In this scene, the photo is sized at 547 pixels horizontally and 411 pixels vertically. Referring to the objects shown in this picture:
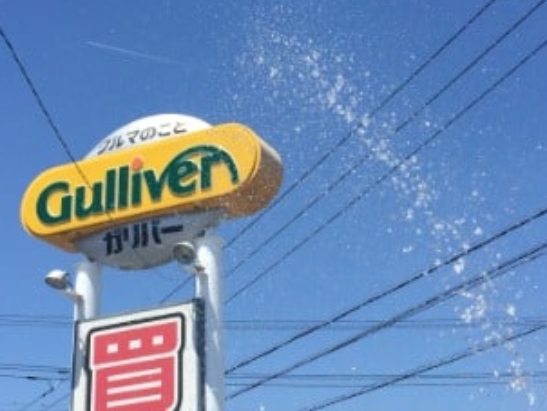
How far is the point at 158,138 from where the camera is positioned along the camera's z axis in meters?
12.4

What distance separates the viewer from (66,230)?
1263 centimetres

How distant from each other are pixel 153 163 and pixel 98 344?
2.30m

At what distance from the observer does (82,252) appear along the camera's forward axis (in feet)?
41.8

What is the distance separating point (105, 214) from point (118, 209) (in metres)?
0.19

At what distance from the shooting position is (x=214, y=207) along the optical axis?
467 inches

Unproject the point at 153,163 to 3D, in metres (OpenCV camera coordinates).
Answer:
(-1.50, -0.52, 12.20)

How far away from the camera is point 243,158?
11.6m

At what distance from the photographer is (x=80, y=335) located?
1213 centimetres

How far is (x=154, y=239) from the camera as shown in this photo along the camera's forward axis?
40.2 ft

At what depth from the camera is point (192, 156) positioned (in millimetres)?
11900

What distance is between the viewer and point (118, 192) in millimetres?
12387

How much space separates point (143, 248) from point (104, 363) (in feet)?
4.89

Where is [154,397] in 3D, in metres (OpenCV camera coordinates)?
(-1.37, 2.21, 11.34)

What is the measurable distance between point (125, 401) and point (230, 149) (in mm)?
3191

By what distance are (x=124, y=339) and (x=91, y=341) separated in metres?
0.50

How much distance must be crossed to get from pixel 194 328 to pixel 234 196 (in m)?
1.62

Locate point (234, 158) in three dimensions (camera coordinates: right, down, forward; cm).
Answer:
(-47, -56, 1162)
